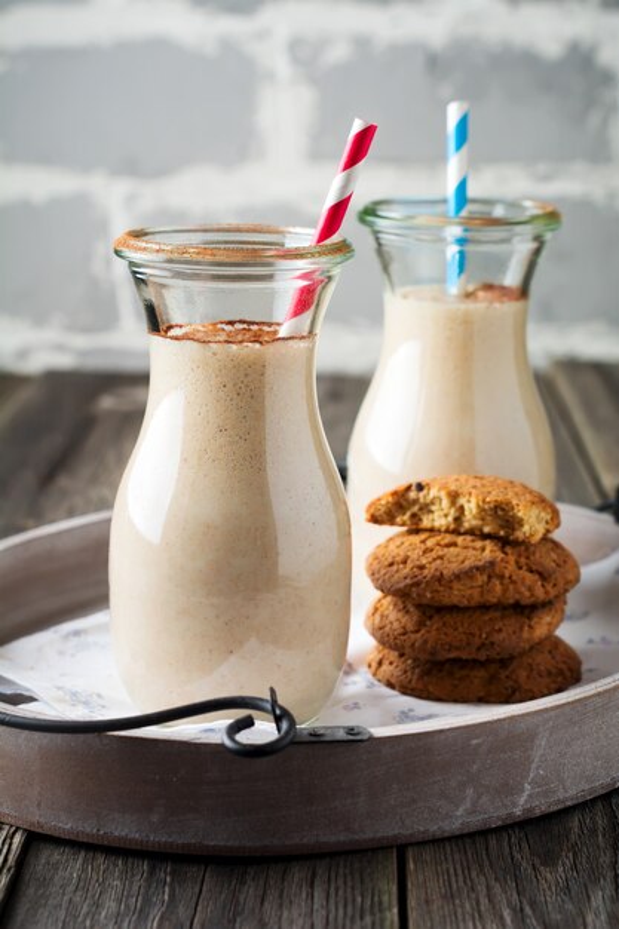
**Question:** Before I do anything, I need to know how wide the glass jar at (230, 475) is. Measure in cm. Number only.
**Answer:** 6.1

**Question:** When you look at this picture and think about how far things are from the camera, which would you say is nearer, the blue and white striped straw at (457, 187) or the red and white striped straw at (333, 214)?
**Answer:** red and white striped straw

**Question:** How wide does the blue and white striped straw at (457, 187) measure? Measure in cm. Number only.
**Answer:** 0.6

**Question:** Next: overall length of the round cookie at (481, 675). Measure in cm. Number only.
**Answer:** 6.2

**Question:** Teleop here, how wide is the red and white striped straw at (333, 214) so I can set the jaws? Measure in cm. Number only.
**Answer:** 0.6

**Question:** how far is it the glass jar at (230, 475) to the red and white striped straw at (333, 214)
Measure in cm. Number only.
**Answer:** 7.9

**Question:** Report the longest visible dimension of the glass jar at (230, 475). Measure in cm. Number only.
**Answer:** 13.3

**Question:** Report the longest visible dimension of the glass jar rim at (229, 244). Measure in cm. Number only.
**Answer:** 6.7

